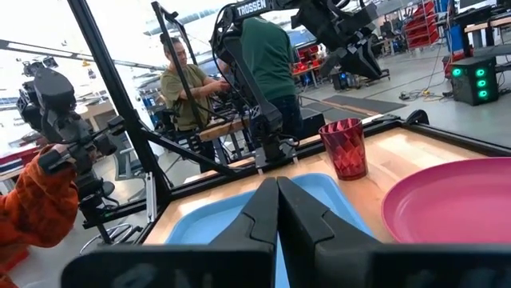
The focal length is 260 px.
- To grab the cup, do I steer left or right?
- right
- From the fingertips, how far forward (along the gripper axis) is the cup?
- 0.390 meters
